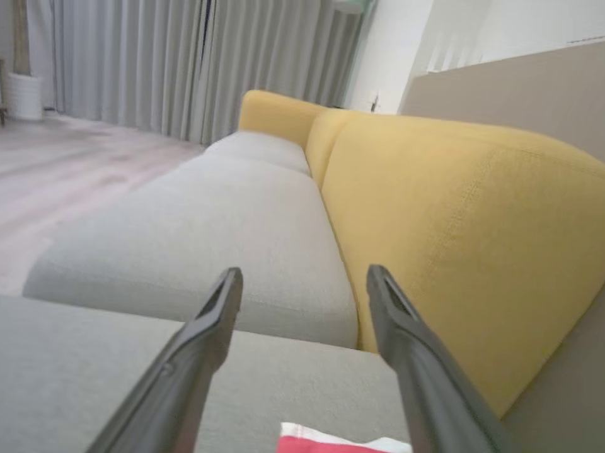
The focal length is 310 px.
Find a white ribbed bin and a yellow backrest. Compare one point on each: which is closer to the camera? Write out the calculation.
White ribbed bin: at (24, 87), depth ≈ 236.2 cm
Yellow backrest: at (472, 205), depth ≈ 41.0 cm
Depths: 41.0 < 236.2
Closer to the camera: yellow backrest
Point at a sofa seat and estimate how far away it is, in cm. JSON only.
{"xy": [231, 212], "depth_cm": 71.2}
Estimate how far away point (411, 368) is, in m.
0.072
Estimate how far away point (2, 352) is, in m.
0.263
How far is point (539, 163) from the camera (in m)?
0.394
